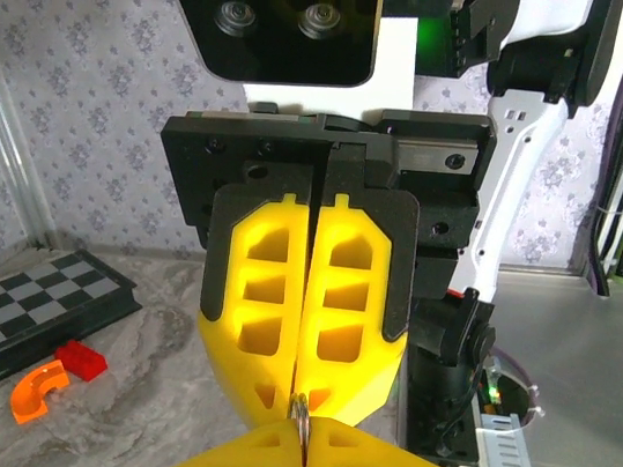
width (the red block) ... 0.034 metres
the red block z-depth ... 0.558 metres
